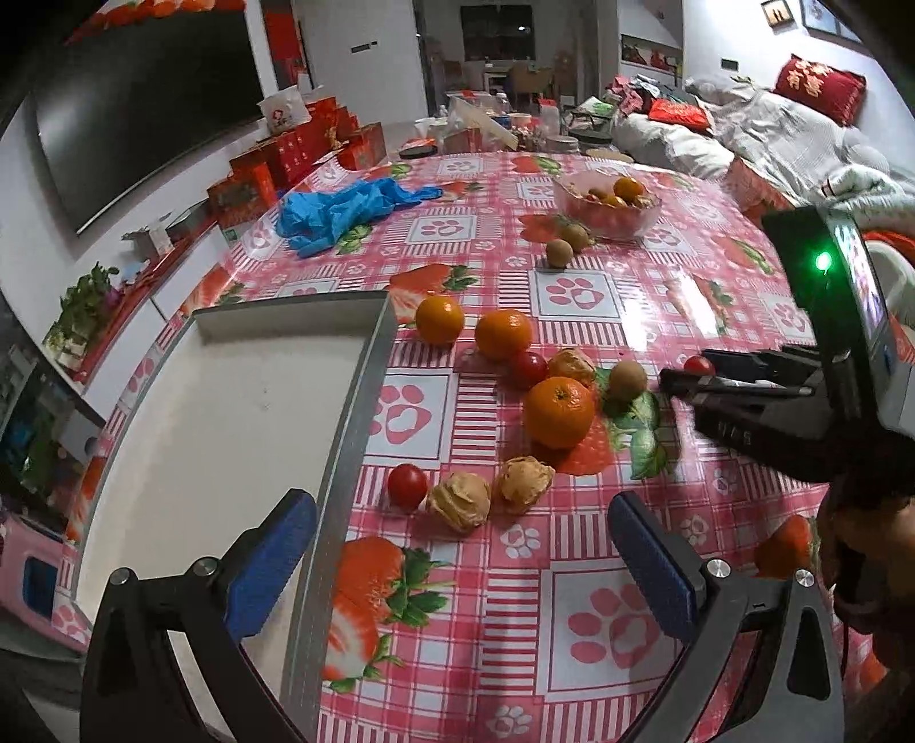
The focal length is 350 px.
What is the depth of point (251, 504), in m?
0.179
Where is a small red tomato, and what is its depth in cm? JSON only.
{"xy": [408, 486], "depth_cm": 17.1}
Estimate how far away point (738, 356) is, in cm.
17.0
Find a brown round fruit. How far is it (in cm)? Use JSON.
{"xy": [560, 254], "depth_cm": 28.5}
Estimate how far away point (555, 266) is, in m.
0.298
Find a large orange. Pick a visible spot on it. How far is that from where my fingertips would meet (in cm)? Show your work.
Where the fingertips would meet: pixel (460, 482), depth ≈ 13.1 cm
Large orange: pixel (560, 403), depth ≈ 17.3 cm
Ahead = object depth - fingertip depth = 17.3 - 13.1 = 4.2 cm
Right of the fingertips ≈ 5.1 cm
Down from the fingertips ≈ -2.8 cm
Straight-line distance = sqrt(ahead^2 + right^2 + down^2) = sqrt(4.2^2 + 5.1^2 + (-2.8)^2) = 7.2 cm
